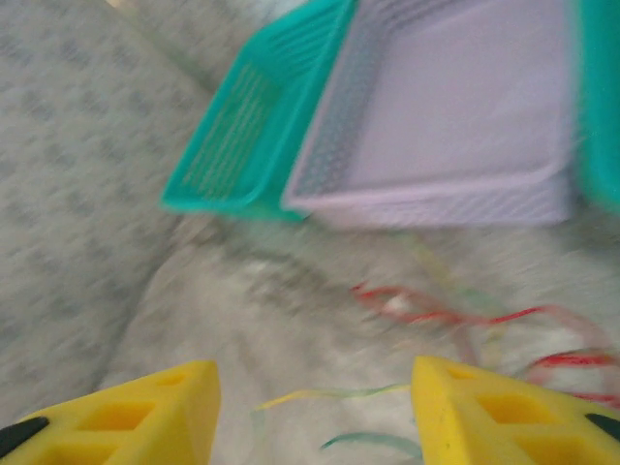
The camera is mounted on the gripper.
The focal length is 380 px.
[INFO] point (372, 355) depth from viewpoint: 0.341 m
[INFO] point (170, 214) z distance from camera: 0.795 m
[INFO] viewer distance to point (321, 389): 0.359 m
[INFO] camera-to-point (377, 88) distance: 0.501 m
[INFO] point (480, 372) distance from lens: 0.080 m
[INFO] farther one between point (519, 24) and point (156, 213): point (156, 213)
